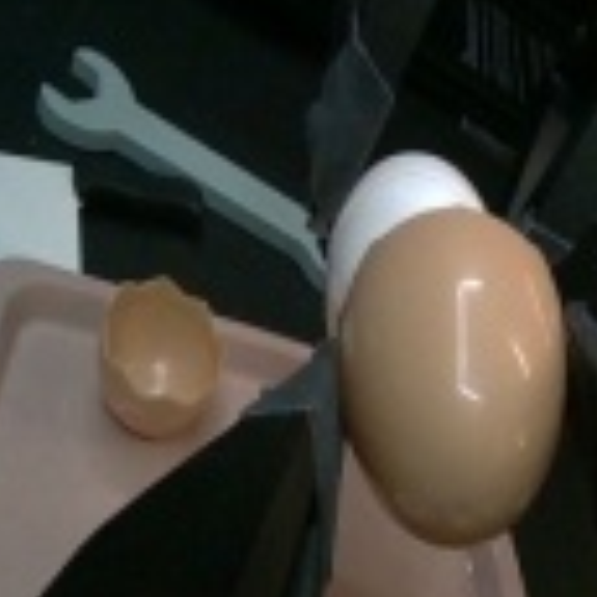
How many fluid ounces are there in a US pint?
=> There are 16 US fluid ounces in a US pint.
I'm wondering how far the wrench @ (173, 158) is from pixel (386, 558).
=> roughly 16.7 cm
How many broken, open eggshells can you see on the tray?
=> Just one
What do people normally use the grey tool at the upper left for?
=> Turning nuts and bolts
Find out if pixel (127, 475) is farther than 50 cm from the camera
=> no
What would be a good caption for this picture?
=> A gripper's view of eggs up close, with a broken shell and a wrench nearby.
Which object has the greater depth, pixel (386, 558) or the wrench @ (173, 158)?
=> the wrench @ (173, 158)
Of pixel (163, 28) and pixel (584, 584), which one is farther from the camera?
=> pixel (163, 28)
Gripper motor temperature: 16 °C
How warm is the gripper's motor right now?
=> The gripper motor is at 16 °C.
